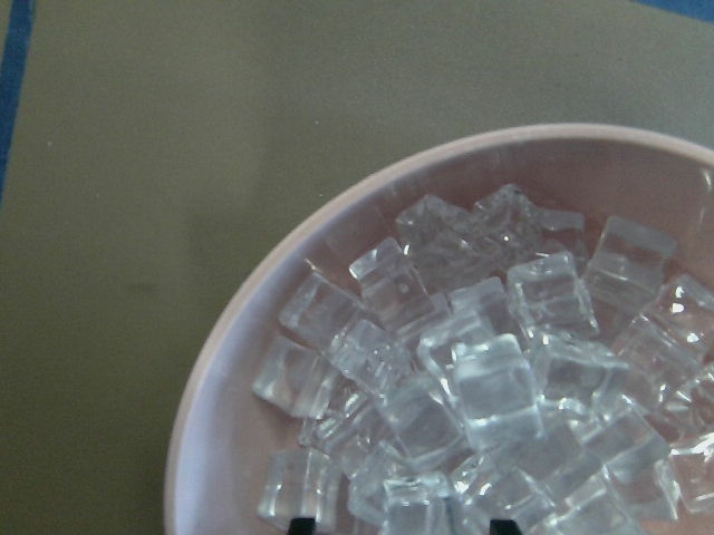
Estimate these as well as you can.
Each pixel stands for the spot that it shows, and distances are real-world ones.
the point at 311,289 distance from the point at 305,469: 6.6 centimeters
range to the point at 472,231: 17.4 centimeters
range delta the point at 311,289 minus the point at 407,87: -4.4 centimeters
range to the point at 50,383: 22.5 centimeters
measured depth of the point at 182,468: 13.2 centimeters
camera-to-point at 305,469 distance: 18.3 centimeters
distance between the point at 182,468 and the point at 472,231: 11.3 centimeters
